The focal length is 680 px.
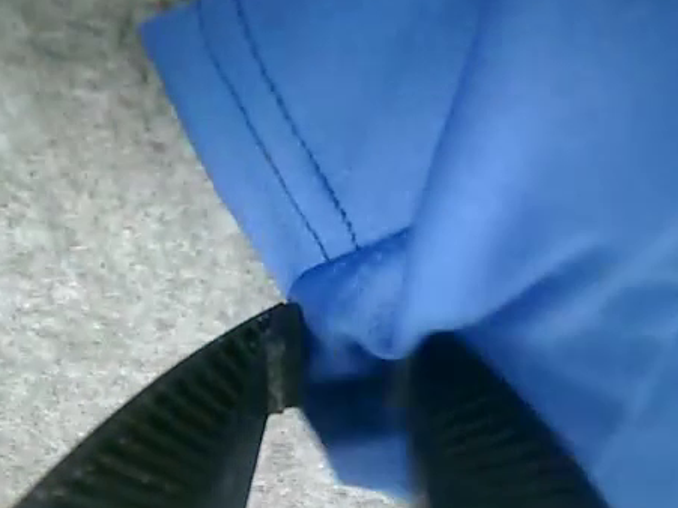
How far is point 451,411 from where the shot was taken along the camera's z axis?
103 millimetres

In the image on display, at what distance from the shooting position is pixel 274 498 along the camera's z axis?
0.586 feet

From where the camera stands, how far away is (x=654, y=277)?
11.3 centimetres

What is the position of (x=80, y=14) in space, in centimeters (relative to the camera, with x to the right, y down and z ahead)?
(-4.0, -3.7, 10.4)

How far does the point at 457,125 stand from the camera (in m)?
0.101

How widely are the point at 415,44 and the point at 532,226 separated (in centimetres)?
3.5

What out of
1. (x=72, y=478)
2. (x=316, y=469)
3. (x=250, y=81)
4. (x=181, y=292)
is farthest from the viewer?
(x=316, y=469)

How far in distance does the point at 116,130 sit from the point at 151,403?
0.154 feet

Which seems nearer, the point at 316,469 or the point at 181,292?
the point at 181,292

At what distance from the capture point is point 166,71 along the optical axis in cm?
10.8

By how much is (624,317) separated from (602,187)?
1.11 inches

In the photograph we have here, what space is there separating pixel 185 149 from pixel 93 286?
4.2cm

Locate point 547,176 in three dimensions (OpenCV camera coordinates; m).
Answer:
(0.032, -0.012, 0.103)

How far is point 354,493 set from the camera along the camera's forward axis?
0.564ft

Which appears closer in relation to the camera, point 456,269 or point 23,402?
point 456,269

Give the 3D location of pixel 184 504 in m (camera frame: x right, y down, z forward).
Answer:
(-0.019, 0.031, 0.086)

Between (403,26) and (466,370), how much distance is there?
2.22 inches

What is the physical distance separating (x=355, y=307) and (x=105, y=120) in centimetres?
5.4

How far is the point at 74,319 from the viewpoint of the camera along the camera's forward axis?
148 mm

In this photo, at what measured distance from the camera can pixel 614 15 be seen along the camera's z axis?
0.290 feet

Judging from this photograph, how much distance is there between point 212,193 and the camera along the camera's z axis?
122 mm

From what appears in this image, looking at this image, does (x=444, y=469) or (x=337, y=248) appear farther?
(x=337, y=248)

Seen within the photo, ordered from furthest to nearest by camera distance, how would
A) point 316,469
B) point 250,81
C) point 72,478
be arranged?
point 316,469
point 250,81
point 72,478
